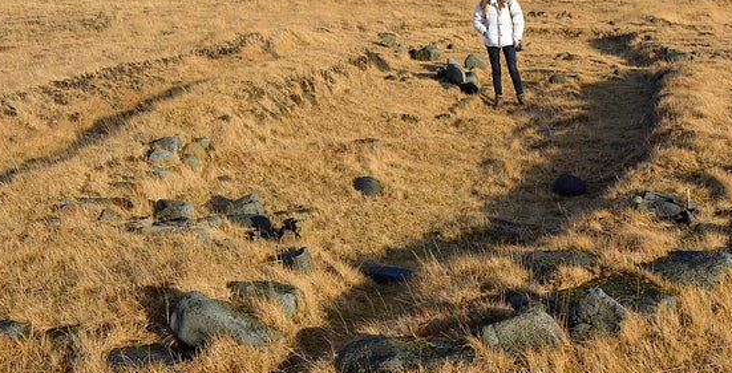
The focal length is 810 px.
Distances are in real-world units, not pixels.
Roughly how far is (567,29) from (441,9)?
4.94 m

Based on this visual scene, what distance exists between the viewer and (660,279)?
6.48 meters

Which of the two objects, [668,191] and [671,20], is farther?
[671,20]

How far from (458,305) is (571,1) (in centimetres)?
2703

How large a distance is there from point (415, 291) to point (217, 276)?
177 centimetres

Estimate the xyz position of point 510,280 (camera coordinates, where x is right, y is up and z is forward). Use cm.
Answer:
(119, -78, 669)

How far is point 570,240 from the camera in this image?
304 inches

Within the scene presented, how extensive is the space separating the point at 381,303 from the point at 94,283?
256 cm

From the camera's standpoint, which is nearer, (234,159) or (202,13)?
(234,159)

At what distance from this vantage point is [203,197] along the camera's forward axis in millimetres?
10311

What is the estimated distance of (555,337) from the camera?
18.0 ft

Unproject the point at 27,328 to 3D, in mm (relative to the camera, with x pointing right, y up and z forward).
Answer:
(-2719, -1140, 6465)

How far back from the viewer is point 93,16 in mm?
24836

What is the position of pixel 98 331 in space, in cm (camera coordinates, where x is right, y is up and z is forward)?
(-212, -115, 641)

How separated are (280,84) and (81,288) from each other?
331 inches

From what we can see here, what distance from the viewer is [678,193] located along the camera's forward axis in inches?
359

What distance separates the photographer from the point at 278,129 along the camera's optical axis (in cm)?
1349

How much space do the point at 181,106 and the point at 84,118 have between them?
82.1 inches

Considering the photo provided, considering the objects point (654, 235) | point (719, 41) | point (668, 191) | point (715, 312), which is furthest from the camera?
point (719, 41)

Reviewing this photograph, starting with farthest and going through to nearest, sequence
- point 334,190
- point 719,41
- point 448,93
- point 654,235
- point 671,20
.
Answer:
point 671,20 → point 719,41 → point 448,93 → point 334,190 → point 654,235

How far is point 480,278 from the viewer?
6.93 meters

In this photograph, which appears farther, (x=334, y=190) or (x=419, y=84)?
(x=419, y=84)

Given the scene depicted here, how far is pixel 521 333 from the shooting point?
5522 millimetres
